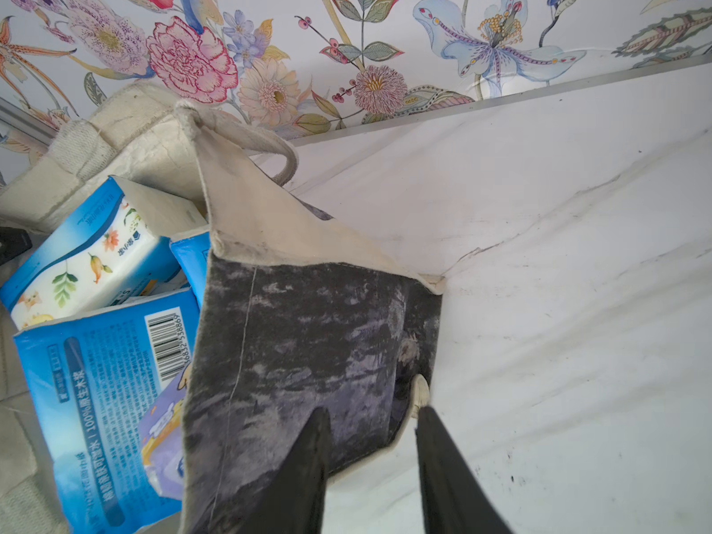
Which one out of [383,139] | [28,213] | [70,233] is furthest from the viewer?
[383,139]

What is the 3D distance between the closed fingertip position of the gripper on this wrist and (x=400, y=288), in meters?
0.159

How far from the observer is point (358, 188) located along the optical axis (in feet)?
1.578

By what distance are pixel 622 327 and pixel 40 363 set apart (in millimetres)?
476

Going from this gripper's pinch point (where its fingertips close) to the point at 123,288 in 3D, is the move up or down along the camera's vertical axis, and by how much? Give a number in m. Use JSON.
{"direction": "up", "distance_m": 0.033}

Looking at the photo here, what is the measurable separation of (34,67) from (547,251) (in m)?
0.870

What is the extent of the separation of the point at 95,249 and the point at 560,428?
1.403 ft

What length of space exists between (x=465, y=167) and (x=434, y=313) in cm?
20.3

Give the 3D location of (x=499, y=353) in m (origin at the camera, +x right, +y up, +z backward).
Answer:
(0.162, -0.090, -0.331)

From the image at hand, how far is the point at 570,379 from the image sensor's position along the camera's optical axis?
298mm

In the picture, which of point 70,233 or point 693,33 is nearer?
point 70,233

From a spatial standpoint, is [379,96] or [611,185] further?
[379,96]

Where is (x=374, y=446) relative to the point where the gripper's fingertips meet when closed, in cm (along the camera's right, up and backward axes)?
(1.0, -8.8, -15.0)

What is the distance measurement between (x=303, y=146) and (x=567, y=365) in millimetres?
514

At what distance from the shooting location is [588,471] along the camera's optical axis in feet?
0.898

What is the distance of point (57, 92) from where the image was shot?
0.582m

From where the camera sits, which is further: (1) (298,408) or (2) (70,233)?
(2) (70,233)

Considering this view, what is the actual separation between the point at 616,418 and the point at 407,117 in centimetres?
46.9

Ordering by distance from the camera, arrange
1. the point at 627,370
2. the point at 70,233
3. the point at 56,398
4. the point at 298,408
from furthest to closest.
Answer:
the point at 627,370
the point at 70,233
the point at 56,398
the point at 298,408

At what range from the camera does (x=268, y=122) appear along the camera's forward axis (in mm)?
586

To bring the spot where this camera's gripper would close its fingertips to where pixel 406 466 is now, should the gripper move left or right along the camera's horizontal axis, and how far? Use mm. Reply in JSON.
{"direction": "right", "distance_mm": 51}

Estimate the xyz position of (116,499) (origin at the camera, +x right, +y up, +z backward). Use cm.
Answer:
(-15.3, -13.9, -20.6)

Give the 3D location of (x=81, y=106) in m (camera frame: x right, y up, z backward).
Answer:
(-0.544, 0.298, -0.609)

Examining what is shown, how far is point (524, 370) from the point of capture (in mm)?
317

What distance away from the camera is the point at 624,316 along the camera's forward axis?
0.967ft

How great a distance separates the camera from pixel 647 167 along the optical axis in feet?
1.067

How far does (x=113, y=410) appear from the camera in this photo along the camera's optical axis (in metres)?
0.208
